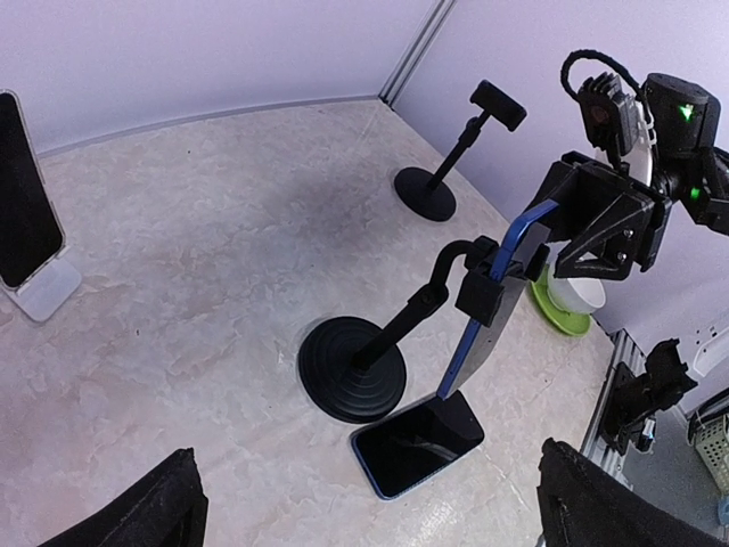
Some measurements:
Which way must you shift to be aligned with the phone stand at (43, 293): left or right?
Easy: left.

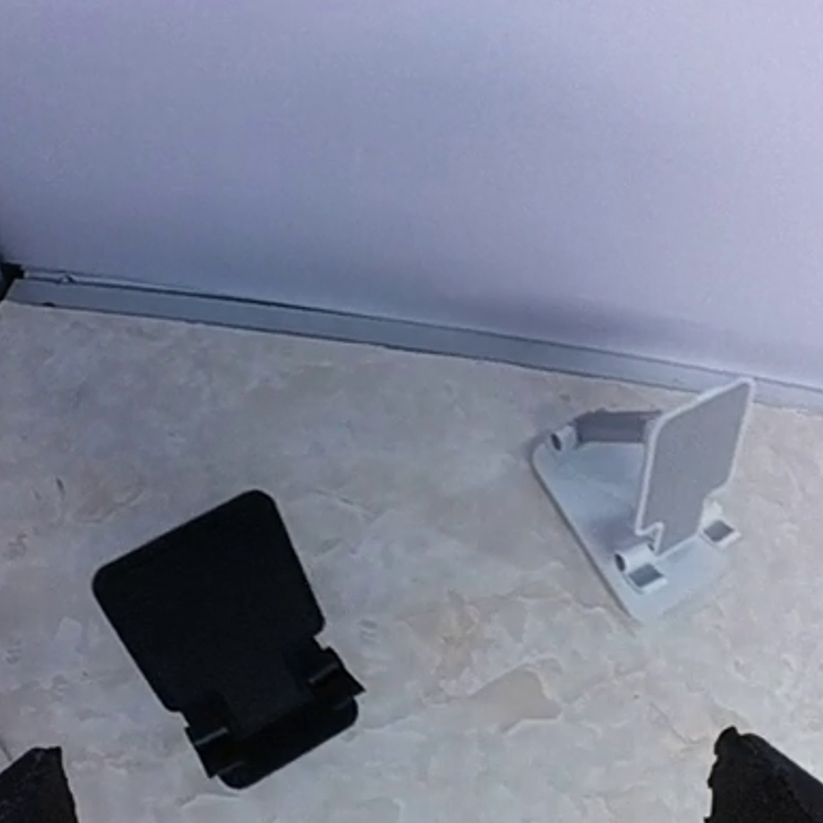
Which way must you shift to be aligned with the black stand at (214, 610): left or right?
Easy: left.

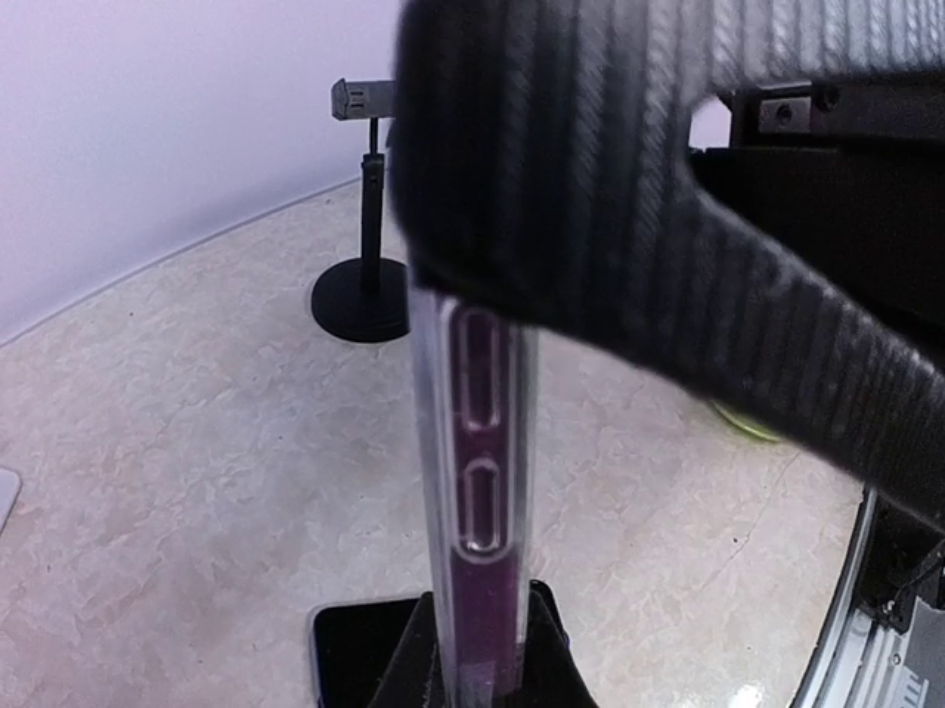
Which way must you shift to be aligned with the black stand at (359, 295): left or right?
Easy: left.

